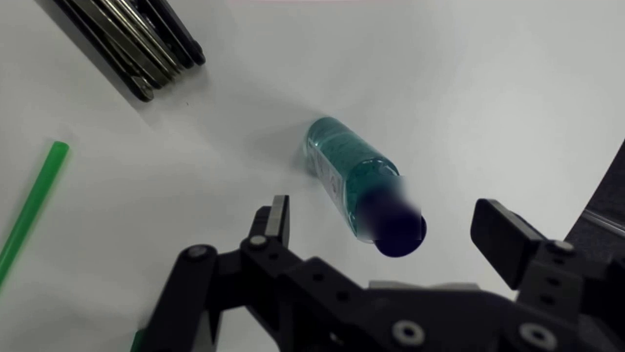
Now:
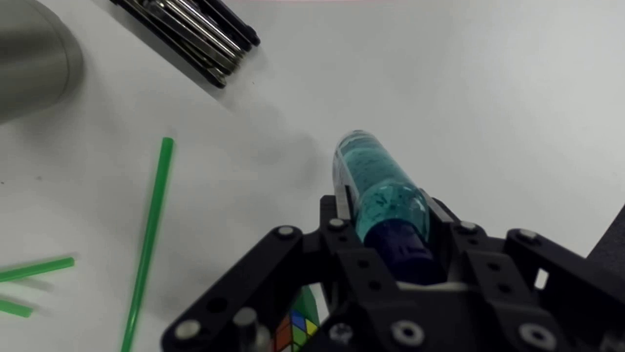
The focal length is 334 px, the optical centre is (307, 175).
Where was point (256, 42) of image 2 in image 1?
[199, 60]
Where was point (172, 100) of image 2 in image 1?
[80, 99]
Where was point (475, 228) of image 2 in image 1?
on the gripper
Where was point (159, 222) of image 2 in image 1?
[28, 240]
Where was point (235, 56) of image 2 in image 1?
[170, 70]
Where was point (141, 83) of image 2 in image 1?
[41, 69]
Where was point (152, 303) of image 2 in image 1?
out of view
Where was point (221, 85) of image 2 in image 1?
[146, 98]
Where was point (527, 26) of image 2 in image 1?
[471, 116]
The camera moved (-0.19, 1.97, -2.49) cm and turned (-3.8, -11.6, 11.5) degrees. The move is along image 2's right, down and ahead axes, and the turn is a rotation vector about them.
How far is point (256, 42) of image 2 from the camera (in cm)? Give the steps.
Match in image 1: (199, 60)
Lens distortion: small
Without the rotation = (199, 60) rotated by (3.8, 11.6, -11.5) degrees = (246, 58)
Disparity in y = 58 - 42 = 16 px
Pixels from centre = 58 - 175 = -117 px
Depth = (focal length × move down - pixels from centre × move ahead) / disparity = (334 × 1.97 - (-117) × (-2.49)) / 16 = (657.98 - 291.33) / 16 = 366.65 / 16 = 22.9 cm
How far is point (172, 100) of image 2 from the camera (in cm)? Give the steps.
Match in image 1: (80, 99)
Lens distortion: small
Without the rotation = (80, 99) rotated by (3.8, 11.6, -11.5) degrees = (154, 121)
Disparity in y = 121 - 100 = 21 px
Pixels from centre = 121 - 175 = -54 px
Depth = (focal length × move down - pixels from centre × move ahead) / disparity = (334 × 1.97 - (-54) × (-2.49)) / 21 = (657.98 - 134.46) / 21 = 523.52 / 21 = 24.9 cm
